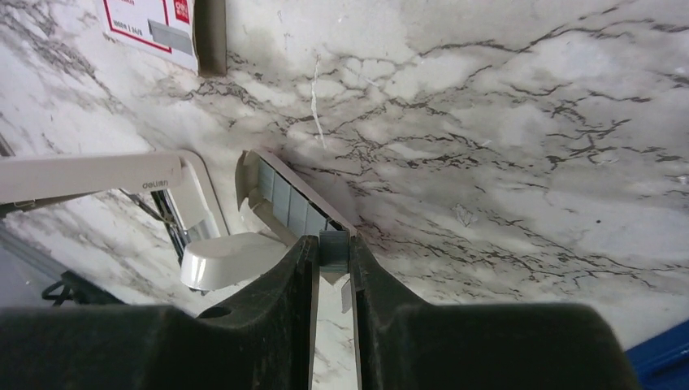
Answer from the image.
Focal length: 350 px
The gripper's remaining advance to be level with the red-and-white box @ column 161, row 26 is 8.5 cm.
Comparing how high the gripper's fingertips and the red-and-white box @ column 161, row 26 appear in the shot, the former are lower.
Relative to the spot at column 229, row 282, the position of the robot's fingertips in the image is higher.
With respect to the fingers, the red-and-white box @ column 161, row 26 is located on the left.
